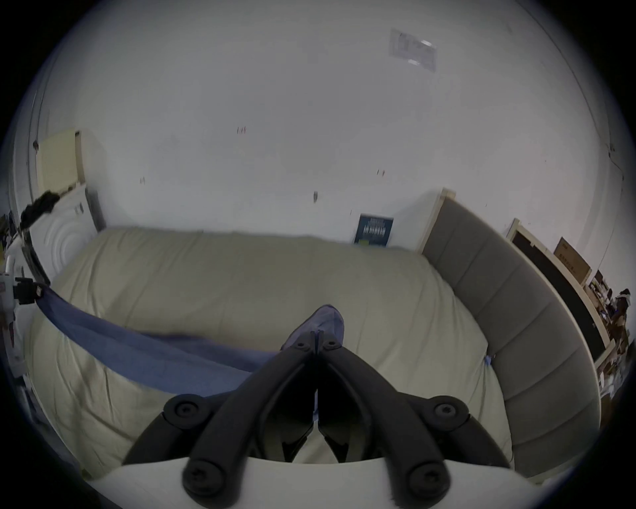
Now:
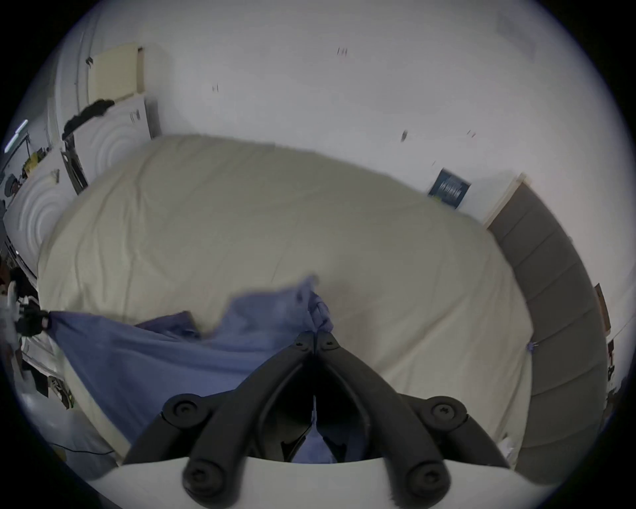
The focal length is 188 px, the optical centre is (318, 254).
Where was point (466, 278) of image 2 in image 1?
[394, 327]
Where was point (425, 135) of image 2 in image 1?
[335, 189]
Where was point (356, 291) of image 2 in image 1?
hidden
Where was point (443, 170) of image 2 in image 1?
[362, 215]
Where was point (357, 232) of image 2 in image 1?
[275, 319]
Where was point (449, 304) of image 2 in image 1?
[375, 362]
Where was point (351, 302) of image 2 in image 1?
hidden
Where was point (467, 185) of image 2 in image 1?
[390, 220]
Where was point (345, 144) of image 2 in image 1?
[263, 219]
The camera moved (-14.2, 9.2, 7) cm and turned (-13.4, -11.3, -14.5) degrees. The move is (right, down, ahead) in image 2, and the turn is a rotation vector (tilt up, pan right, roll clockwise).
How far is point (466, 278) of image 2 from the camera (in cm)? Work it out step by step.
Same point in image 1: (394, 327)
Lens distortion: too large to triangulate
Estimated depth ≈ 41.4 cm
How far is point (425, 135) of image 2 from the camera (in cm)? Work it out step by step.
Same point in image 1: (335, 189)
Lens distortion: too large to triangulate
Estimated depth ≈ 61.0 cm
